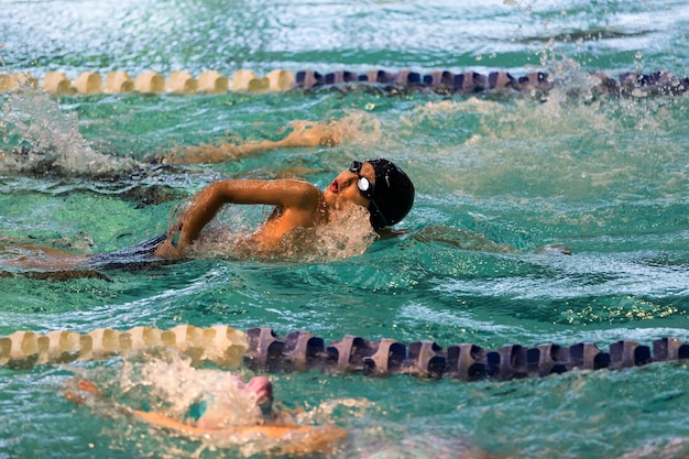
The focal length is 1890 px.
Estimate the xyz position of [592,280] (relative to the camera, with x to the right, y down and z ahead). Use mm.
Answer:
(1011, 206, 7703)

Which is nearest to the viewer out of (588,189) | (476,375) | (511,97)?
(476,375)

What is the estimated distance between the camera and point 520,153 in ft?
34.7

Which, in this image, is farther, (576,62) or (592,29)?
(592,29)

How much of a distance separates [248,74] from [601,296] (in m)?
6.32

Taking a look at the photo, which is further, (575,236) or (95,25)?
(95,25)

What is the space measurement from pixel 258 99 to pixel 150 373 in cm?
712

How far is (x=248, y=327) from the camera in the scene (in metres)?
6.95

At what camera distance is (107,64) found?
49.0 feet

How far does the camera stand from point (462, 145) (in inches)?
431

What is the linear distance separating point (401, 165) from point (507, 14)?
7.49 m

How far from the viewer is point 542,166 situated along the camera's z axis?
10.2 meters

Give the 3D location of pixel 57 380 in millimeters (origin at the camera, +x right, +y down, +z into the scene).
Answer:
(-911, 479, 6004)

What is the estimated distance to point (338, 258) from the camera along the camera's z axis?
7930 millimetres

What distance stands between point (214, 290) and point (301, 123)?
3.95 meters

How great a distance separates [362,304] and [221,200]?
68 centimetres

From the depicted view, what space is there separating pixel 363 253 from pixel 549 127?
137 inches

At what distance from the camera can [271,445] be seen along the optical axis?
517 cm

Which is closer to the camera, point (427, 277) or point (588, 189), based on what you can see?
point (427, 277)

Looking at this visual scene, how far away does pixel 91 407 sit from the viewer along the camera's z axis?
18.3ft

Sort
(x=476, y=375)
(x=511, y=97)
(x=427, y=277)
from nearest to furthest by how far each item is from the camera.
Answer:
(x=476, y=375) < (x=427, y=277) < (x=511, y=97)

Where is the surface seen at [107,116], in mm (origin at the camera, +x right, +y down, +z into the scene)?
(-1538, -735, 12258)

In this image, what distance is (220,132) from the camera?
11633 mm
